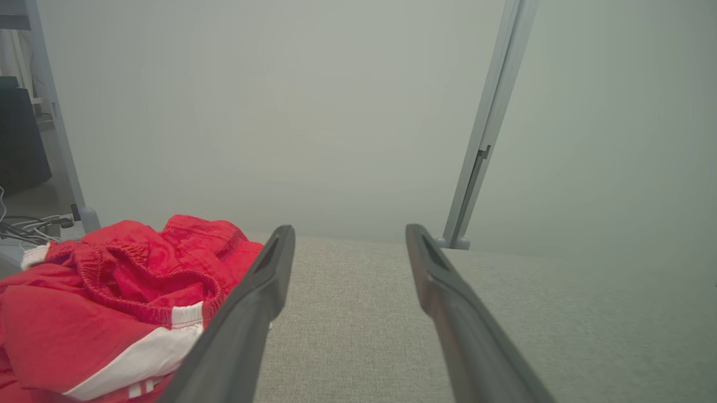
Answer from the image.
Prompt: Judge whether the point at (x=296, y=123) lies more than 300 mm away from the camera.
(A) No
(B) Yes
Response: B

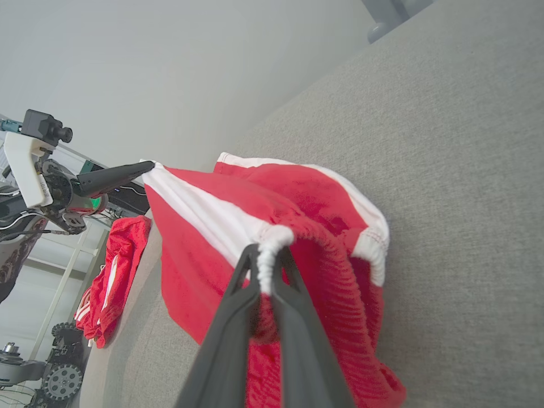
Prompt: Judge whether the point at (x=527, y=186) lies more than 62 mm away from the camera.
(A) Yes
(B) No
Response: A

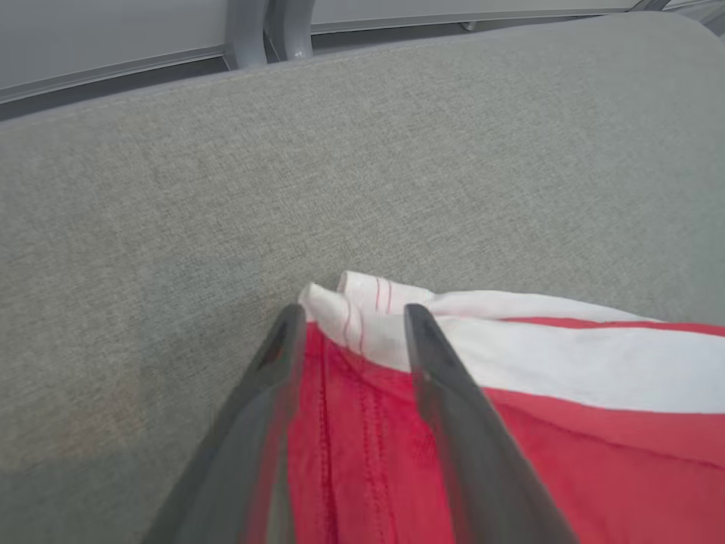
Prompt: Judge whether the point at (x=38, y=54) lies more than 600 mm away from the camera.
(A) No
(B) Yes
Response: A

